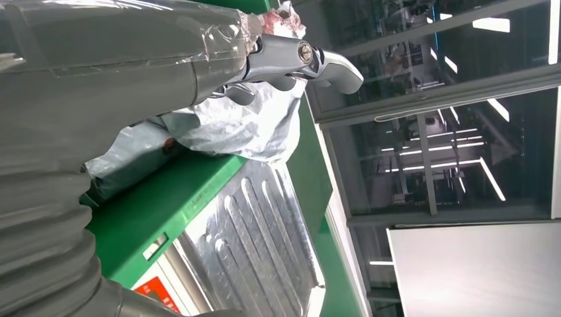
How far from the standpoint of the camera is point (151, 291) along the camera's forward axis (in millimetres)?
225

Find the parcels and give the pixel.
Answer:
[238, 129]
